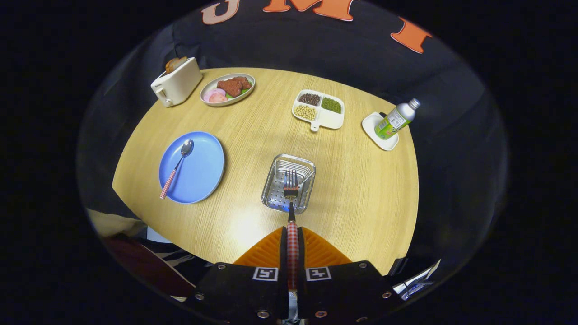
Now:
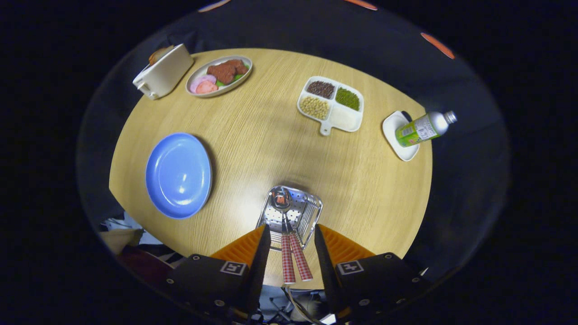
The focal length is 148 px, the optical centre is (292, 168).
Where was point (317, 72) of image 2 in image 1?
[306, 86]
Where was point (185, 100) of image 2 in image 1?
[198, 109]
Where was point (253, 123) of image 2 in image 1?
[258, 125]
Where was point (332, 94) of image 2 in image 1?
[318, 102]
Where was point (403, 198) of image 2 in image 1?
[391, 183]
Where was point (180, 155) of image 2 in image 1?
[194, 150]
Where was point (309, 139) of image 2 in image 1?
[302, 136]
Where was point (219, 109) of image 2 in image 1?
[229, 115]
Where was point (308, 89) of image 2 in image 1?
[299, 100]
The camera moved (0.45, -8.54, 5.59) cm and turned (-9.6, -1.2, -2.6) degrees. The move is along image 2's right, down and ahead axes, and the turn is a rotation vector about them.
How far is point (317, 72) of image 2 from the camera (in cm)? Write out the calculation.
Same point in image 1: (306, 86)
Lens distortion: too large to triangulate
Depth by eye ≈ 32.5 cm
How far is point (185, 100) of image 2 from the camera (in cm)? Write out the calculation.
Same point in image 1: (198, 109)
Lens distortion: too large to triangulate
Depth by eye ≈ 28.4 cm
